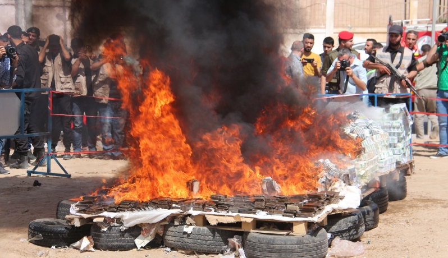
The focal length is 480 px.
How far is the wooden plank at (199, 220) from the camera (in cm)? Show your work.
Edge pixels: (193, 220), (206, 220)
Physical size ≈ 14.6 cm
Apparent size = 206 - 193 = 13 px
Distance from the camera = focal length × physical size / apparent size = 480 × 14.6 / 13 = 539.1 cm
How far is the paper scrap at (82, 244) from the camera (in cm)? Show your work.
Edge pixels: (70, 245), (93, 243)
Physical size ≈ 27.1 cm
Apparent size = √((93 - 70)² + (245 - 243)²) = 23 px
Distance from the camera = focal length × physical size / apparent size = 480 × 27.1 / 23 = 565.6 cm
